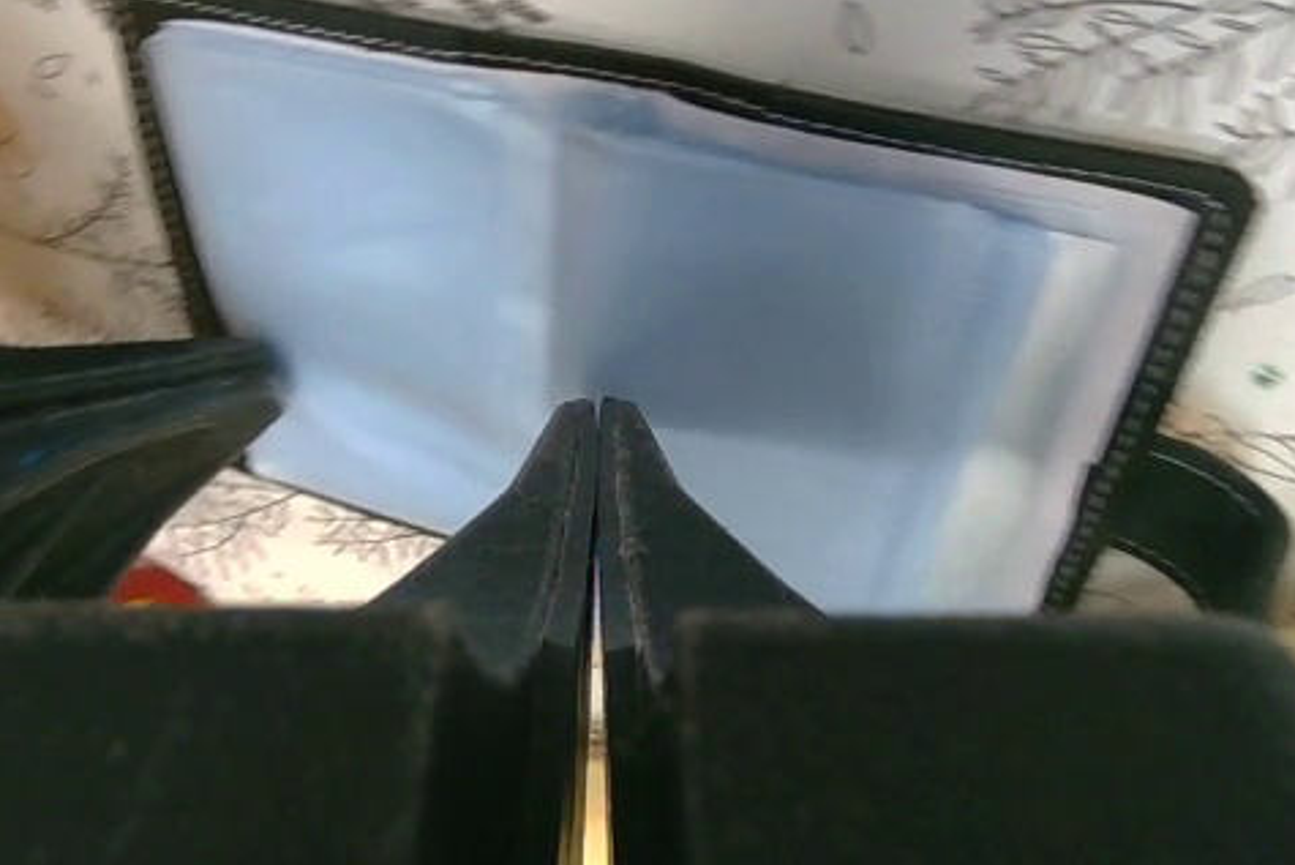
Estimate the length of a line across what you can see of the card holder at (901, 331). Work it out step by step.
Actual size ≈ 15.8 cm
Edges: (166, 225), (1160, 412)
Size in pixels = √((1160 - 166)² + (412 - 225)²) = 1011 px
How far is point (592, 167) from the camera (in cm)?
14.8
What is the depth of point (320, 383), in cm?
19.0
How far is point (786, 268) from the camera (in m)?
0.146
